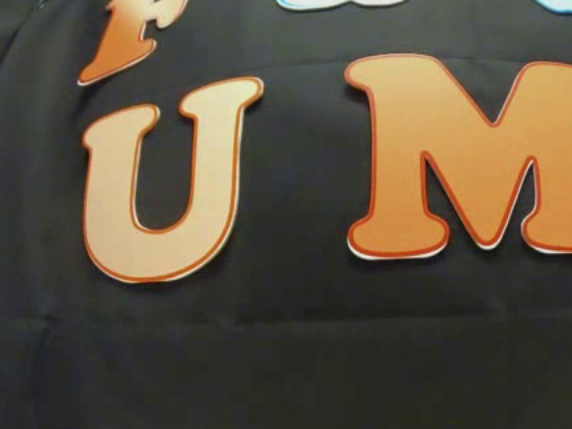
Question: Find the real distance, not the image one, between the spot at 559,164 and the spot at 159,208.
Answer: Approx. 448 millimeters

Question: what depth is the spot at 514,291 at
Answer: Approx. 387 millimeters

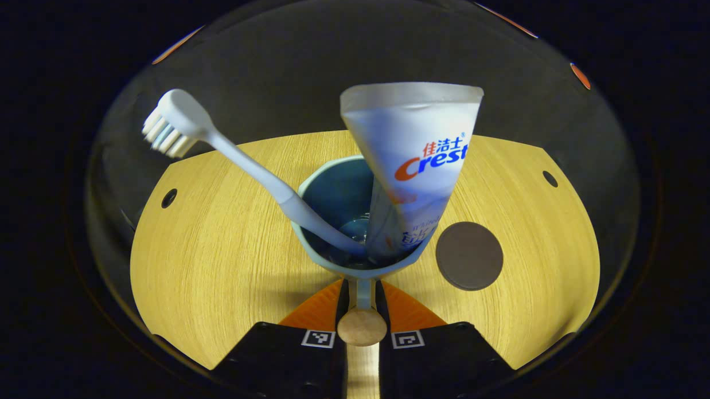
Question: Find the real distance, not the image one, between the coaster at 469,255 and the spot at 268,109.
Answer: Approx. 439 millimeters

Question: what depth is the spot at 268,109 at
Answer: Approx. 289 millimeters

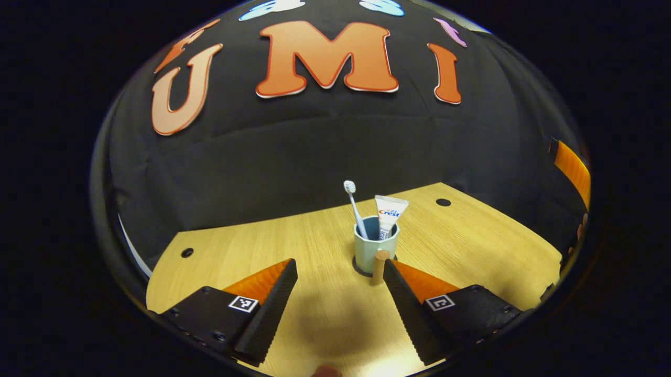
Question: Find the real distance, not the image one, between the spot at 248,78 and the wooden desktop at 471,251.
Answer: Approx. 703 millimeters

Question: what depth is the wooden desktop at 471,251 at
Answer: Approx. 265 millimeters

